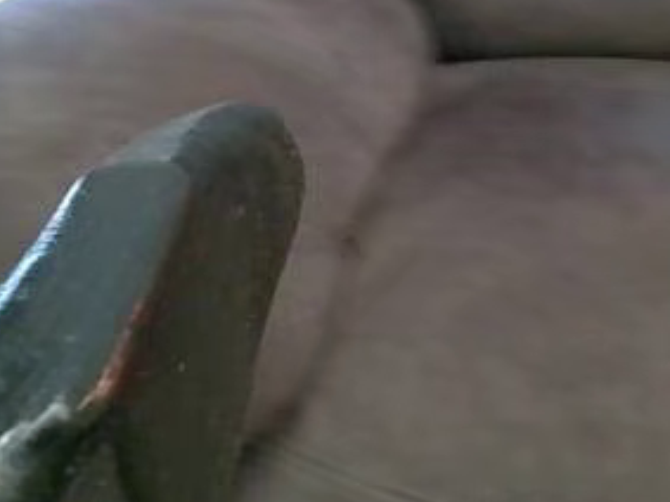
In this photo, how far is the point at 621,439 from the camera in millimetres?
453

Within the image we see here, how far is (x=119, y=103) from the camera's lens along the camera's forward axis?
0.467m

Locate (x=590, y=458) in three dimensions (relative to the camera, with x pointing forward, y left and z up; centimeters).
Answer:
(45.2, -12.1, -9.7)

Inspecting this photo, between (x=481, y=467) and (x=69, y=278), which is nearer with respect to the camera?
(x=69, y=278)

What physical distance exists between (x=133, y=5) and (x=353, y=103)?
150mm

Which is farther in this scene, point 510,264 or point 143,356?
point 510,264

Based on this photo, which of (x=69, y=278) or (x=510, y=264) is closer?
(x=69, y=278)

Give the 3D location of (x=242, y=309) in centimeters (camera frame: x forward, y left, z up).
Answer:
(8.2, 0.8, -0.5)

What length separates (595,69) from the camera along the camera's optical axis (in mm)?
779

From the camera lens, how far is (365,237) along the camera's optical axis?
569 mm

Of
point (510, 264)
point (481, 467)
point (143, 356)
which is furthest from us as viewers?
point (510, 264)

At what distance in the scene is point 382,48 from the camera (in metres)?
0.726

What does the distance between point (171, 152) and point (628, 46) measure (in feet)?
2.621

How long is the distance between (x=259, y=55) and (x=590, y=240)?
222 mm

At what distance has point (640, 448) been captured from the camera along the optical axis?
1.477 ft

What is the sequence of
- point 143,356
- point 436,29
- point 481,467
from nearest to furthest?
point 143,356
point 481,467
point 436,29

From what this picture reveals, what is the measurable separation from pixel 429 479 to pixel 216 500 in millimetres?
397

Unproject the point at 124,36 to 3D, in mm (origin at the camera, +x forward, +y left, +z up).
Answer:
(517, 113, 117)

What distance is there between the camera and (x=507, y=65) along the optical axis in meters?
0.814

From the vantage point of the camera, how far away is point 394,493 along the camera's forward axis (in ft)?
1.521

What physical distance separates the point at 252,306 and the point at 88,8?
497 mm

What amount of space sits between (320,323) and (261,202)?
0.395 meters

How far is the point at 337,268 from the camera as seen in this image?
0.510 meters
